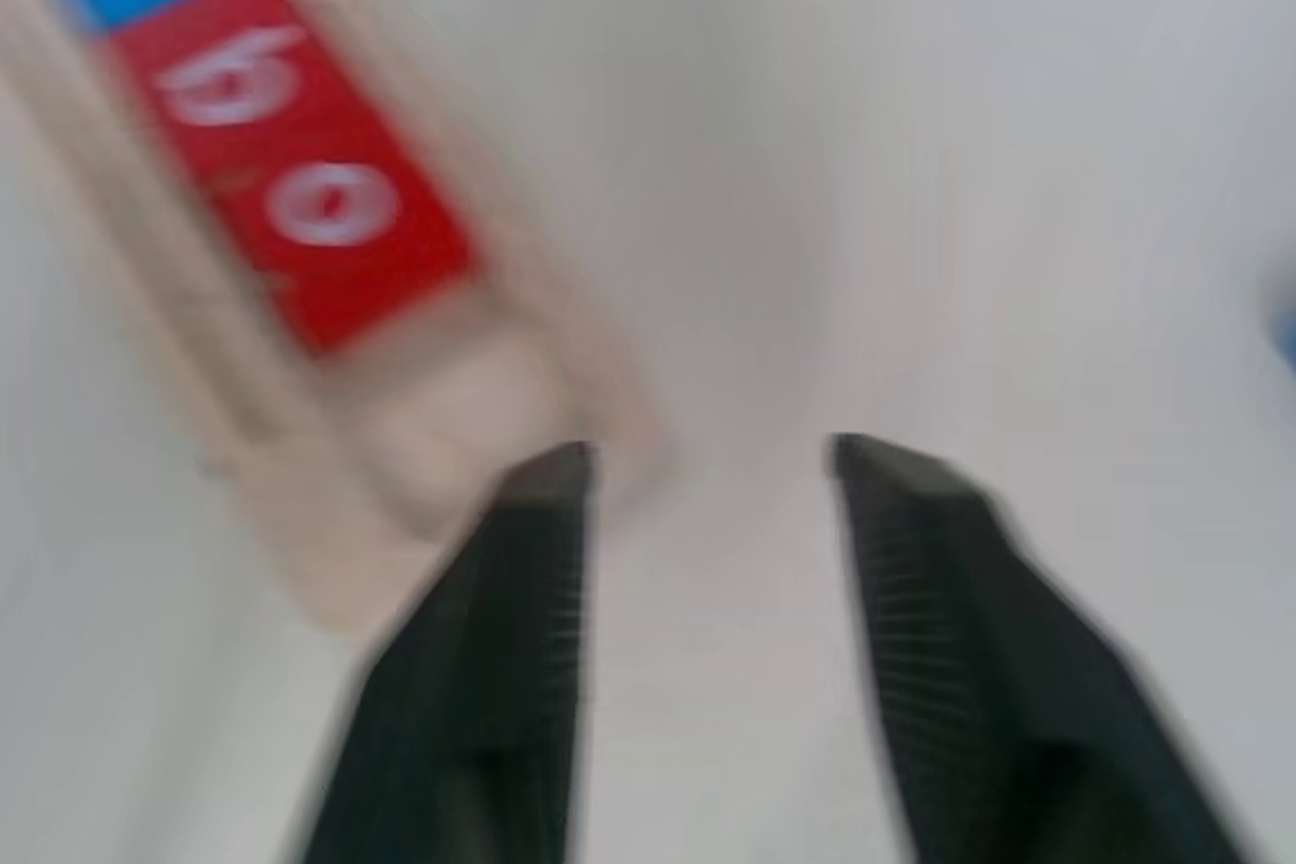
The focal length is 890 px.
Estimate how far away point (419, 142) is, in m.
0.138
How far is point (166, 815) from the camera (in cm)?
12.9
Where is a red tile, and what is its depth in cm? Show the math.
Position in the image: (231, 70)
Endpoints: (150, 108), (314, 32)
Span in pixels = sqrt((314 - 150)^2 + (108 - 32)^2) = 181 px
Actual span: about 2.7 cm
Depth = focal length * actual span / span in pixels = 890 * 2.7 / 181 = 13.3 cm
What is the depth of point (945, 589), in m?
0.070
